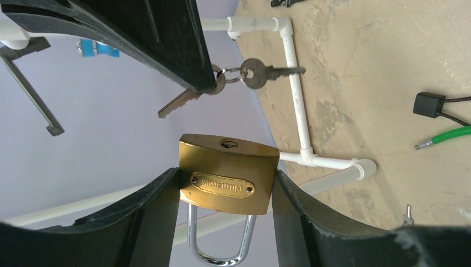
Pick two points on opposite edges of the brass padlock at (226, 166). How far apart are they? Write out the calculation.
Real span ≈ 4.3 cm
Endpoints: (219, 210), (231, 138)
Apparent span = sqrt((231 - 219)^2 + (210 - 138)^2) = 73 px
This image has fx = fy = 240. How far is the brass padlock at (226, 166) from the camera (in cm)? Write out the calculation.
Distance from the camera = focal length * real span / apparent span = 240 * 4.3 / 73 = 14.1 cm
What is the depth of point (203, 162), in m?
0.13
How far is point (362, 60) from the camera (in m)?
0.46
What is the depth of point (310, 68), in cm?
59.2
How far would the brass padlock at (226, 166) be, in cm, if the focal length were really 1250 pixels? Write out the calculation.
Distance from the camera = focal length * real span / apparent span = 1250 * 4.3 / 73 = 73.6 cm
